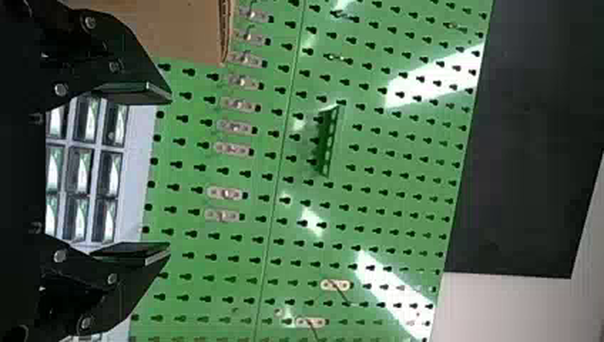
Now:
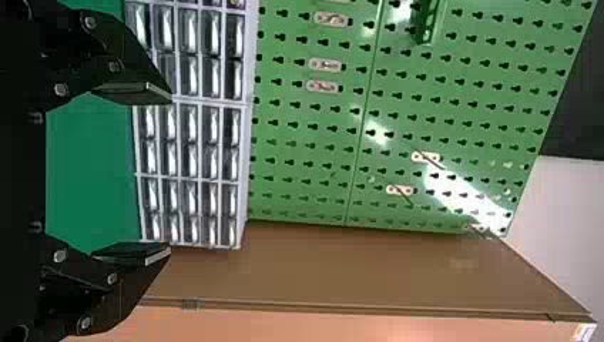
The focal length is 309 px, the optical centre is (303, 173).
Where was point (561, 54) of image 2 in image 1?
[448, 186]
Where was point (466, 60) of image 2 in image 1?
[366, 189]
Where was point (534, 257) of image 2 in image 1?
out of view
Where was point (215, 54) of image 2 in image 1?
[84, 192]
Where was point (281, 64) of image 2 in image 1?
[176, 192]
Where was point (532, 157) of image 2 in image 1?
[438, 279]
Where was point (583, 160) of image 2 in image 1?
[484, 273]
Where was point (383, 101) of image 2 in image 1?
[288, 229]
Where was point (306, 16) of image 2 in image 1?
[206, 145]
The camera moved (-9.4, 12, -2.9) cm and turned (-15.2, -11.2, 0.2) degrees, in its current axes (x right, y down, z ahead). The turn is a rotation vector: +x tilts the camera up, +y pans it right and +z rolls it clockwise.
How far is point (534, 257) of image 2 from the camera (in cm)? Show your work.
Same point in image 1: out of view, so can't triangulate
Depth by eye ≈ 114.0 cm
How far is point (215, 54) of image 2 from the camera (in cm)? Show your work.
Same point in image 1: (84, 192)
Lens distortion: small
Corrected for the turn = (84, 192) rotated by (15.2, 11.2, -0.2) degrees = (162, 112)
Parallax in y = 112 - 54 = 58 px
Pixels from centre = 112 - 173 = -61 px
Depth = (focal length × move down - pixels from centre × move ahead) / parallax = (309 × 12 - (-61) × (-2.9)) / 58 = (3708 - 176.9) / 58 = 3531.1 / 58 = 60.9 cm
